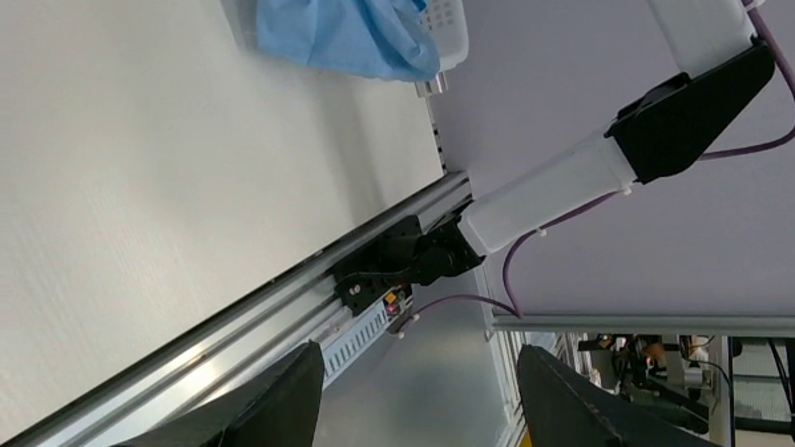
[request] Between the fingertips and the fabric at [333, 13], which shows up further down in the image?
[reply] the fingertips
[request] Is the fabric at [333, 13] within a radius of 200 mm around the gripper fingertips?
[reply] no
